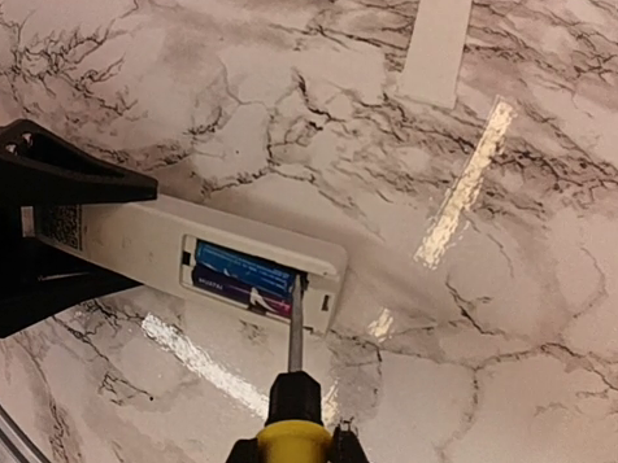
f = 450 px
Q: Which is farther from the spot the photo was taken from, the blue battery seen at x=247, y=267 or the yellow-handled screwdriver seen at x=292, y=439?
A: The blue battery
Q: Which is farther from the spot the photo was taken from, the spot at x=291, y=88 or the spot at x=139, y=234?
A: The spot at x=291, y=88
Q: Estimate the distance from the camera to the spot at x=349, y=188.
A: 18.7 cm
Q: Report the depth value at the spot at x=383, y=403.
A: 17.3 cm
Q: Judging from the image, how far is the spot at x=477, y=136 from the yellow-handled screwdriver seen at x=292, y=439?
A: 14.3 cm
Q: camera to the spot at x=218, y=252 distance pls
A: 16.6 cm
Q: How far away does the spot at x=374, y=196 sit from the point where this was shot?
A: 18.4 cm
